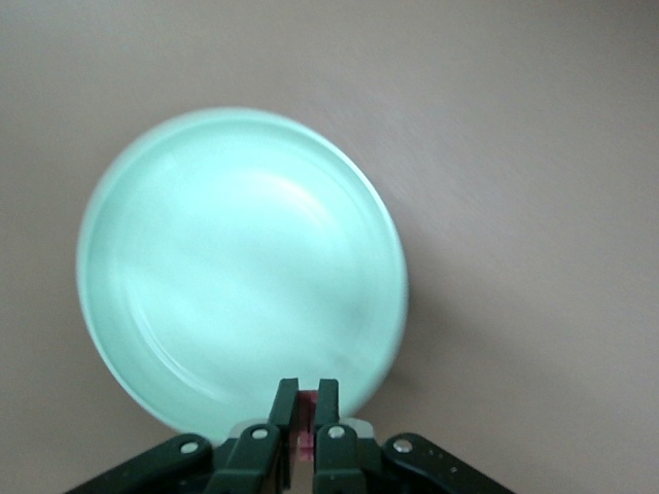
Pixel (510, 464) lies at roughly 24.8 centimeters from the camera.
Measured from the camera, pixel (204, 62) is 24.9 centimeters away.
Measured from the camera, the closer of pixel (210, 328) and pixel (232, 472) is pixel (232, 472).
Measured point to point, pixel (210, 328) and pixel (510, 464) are 20.8 centimeters apart.
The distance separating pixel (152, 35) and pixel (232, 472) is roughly 26.4 centimeters.
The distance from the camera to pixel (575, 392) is 23.9 centimeters.
